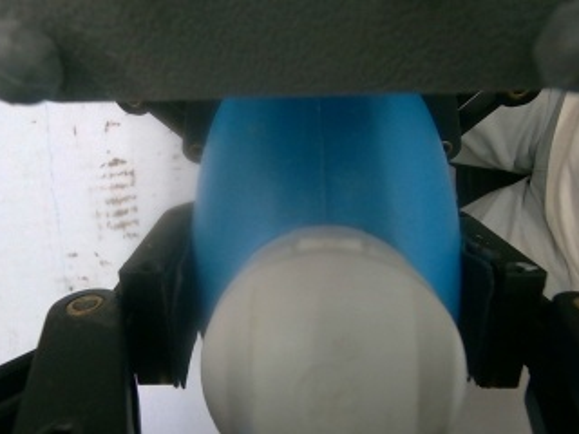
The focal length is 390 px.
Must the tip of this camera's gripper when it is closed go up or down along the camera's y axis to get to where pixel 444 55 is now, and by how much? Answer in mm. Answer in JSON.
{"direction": "up", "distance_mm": 24}

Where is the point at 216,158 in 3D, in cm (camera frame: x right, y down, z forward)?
(-1.5, -1.2, 8.0)

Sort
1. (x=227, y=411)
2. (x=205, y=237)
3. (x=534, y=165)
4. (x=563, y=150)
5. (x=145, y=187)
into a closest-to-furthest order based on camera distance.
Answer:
(x=227, y=411)
(x=205, y=237)
(x=145, y=187)
(x=563, y=150)
(x=534, y=165)

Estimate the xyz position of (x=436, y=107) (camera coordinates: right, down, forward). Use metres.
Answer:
(0.035, -0.026, 0.094)

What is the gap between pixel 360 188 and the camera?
2.78 inches

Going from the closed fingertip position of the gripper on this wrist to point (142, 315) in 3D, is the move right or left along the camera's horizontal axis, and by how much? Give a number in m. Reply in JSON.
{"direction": "left", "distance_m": 0.034}

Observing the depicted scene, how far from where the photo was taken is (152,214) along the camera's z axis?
1.136ft

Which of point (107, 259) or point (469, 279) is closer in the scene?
point (469, 279)

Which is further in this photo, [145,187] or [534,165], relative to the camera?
[534,165]

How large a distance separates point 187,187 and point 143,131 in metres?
0.06

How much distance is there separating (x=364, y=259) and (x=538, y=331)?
0.131ft

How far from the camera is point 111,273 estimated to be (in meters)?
0.35

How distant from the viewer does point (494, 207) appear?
1.612 ft

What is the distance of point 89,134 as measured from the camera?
0.34 meters

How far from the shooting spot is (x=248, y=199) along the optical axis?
7.3 cm

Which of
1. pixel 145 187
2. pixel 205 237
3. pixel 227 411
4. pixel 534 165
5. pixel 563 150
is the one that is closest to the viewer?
pixel 227 411

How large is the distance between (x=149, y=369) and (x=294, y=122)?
56 millimetres

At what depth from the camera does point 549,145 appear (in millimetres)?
447

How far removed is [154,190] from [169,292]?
0.29m

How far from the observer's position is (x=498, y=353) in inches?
3.10

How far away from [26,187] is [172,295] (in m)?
0.35

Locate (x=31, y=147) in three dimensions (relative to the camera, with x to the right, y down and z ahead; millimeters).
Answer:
(-234, -63, 346)

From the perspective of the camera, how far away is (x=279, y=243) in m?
0.07

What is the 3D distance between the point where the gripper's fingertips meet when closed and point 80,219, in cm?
30.6

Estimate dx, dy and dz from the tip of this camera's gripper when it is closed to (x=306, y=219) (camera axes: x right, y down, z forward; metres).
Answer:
(-0.003, -0.007, -0.045)

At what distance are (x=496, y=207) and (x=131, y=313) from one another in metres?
0.50

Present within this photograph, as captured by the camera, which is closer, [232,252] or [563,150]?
[232,252]
